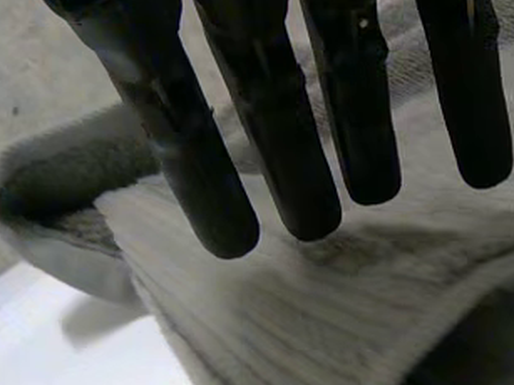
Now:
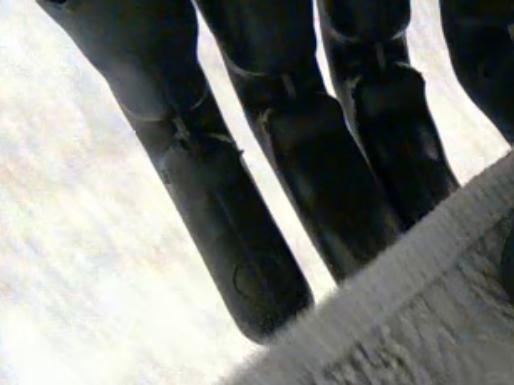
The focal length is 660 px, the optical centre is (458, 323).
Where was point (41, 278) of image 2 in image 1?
out of view
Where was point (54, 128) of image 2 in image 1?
out of view
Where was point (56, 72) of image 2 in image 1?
out of view
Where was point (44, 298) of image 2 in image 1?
out of view
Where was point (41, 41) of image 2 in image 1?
out of view
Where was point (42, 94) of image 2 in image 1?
out of view
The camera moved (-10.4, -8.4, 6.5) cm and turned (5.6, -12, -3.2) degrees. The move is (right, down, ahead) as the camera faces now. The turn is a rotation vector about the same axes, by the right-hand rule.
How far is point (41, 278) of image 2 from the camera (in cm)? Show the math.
Same point in image 1: out of view, so can't triangulate
Depth by eye ≈ 50.4 cm
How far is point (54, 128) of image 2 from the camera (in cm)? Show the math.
Same point in image 1: out of view, so can't triangulate
Depth by eye ≈ 48.9 cm
